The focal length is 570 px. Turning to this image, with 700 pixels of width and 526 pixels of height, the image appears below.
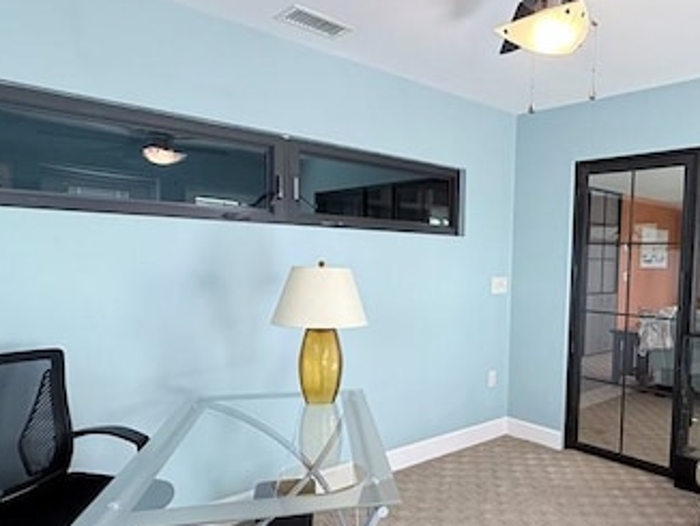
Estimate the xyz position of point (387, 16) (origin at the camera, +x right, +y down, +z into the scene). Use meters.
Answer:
(0.21, -1.14, 2.76)

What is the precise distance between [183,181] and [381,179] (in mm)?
1187

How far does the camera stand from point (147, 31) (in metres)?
2.86

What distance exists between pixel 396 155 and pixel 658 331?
2.06 m

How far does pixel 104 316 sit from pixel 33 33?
1.14 m

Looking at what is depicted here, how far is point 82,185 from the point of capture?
278cm

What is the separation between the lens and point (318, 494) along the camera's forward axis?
1.61 metres

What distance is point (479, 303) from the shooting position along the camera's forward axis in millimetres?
4103

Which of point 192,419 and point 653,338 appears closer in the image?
point 192,419

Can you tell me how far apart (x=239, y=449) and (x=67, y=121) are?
5.49 ft

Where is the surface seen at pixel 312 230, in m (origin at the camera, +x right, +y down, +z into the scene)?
(-0.17, -0.17, 3.32)

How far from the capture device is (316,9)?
9.18 feet

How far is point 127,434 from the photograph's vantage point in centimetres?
232

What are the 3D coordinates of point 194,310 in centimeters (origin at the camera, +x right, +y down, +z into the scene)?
(-70, 24, 298)

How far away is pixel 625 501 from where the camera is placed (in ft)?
9.69

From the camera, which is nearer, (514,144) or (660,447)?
(660,447)

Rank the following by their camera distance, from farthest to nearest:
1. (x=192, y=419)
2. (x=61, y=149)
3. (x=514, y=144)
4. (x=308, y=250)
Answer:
1. (x=514, y=144)
2. (x=308, y=250)
3. (x=61, y=149)
4. (x=192, y=419)

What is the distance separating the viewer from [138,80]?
112 inches

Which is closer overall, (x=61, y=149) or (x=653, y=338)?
(x=61, y=149)

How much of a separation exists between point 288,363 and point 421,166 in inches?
60.3

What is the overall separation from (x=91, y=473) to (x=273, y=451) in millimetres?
704

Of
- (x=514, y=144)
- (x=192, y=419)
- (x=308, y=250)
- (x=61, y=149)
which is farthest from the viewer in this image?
(x=514, y=144)

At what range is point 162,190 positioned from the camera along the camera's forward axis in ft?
9.69
